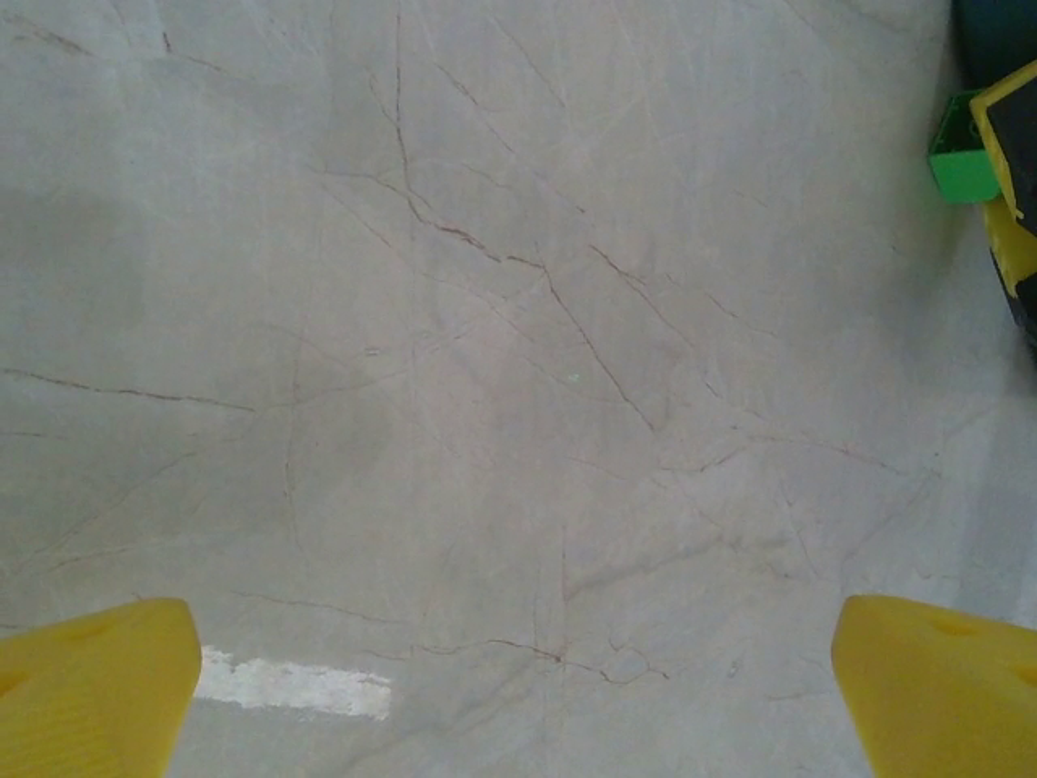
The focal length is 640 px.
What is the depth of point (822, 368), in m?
0.225
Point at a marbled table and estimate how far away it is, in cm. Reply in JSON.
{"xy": [486, 324], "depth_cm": 14.1}
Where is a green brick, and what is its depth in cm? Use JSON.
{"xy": [966, 169], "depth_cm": 23.9}
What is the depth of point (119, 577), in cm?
10.6
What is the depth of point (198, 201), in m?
0.104
